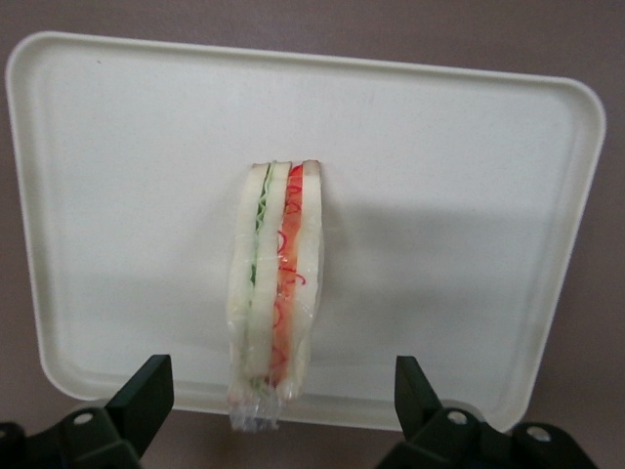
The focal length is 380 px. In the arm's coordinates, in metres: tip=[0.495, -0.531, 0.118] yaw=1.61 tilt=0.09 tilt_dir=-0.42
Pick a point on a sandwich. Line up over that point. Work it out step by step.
Sandwich: pixel (271, 293)
Spot straight below the gripper: (292, 331)
Gap right in the picture ≈ -0.011 m
Gap up in the picture ≈ 0.017 m
Picture right, in the arm's axes = (cos(yaw), sin(yaw)) = (cos(1.61), sin(1.61)) = (-0.039, 0.999)
Picture up, in the arm's axes = (-sin(yaw), cos(yaw)) = (-0.999, -0.039)
Move = gap right × picture right + gap up × picture up = -0.011 × (-0.039, 0.999) + 0.017 × (-0.999, -0.039) = (-0.017, -0.012) m
Target = tip + move = (0.495, -0.531) + (-0.017, -0.012) = (0.478, -0.543) m
Distance to move = √((-0.017)² + (-0.012)²) = 0.021 m
Already lined up (within 0.02 m)? 0.021 ≥ 0.02, so no
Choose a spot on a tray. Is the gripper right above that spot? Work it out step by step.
Tray: pixel (469, 195)
Spot straight below the gripper: (292, 331)
Gap right in the picture ≈ 0.113 m
Gap up in the picture ≈ 0.056 m
Picture right, in the arm's axes = (cos(yaw), sin(yaw)) = (cos(1.61), sin(1.61)) = (-0.039, 0.999)
Picture up, in the arm's axes = (-sin(yaw), cos(yaw)) = (-0.999, -0.039)
Move = gap right × picture right + gap up × picture up = 0.113 × (-0.039, 0.999) + 0.056 × (-0.999, -0.039) = (-0.060, 0.111) m
Target = tip + move = (0.495, -0.531) + (-0.060, 0.111) = (0.435, -0.420) m
Distance to move = √((-0.060)² + 0.111²) = 0.126 m
Lined up (within 0.02 m)? 0.126 ≥ 0.02, so no
